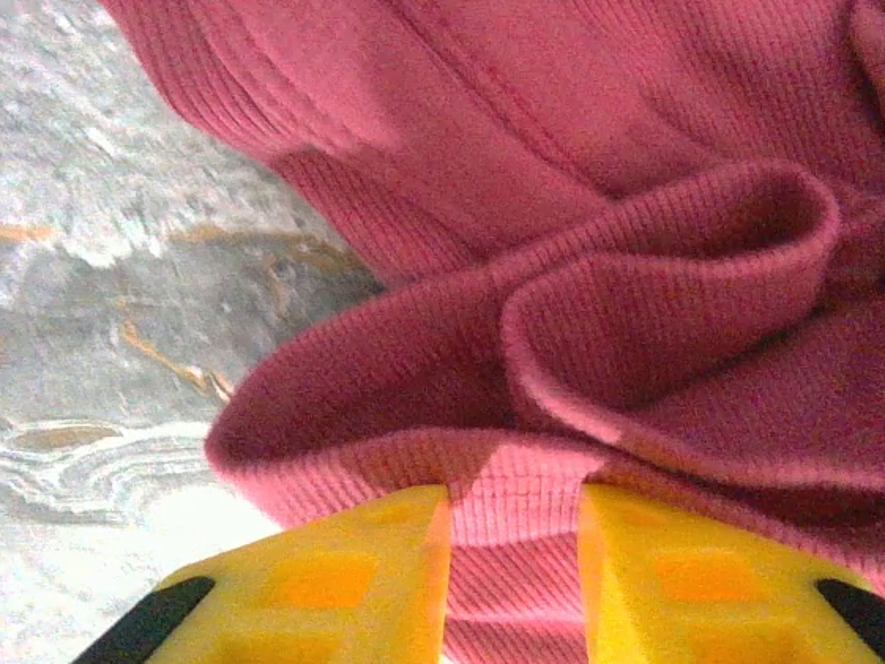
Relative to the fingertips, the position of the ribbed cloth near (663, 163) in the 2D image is higher.
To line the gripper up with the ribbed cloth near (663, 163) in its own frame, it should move 1 inch right and 2 inches up.
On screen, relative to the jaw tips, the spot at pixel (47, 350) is higher.
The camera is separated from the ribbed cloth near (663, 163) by 4 inches.
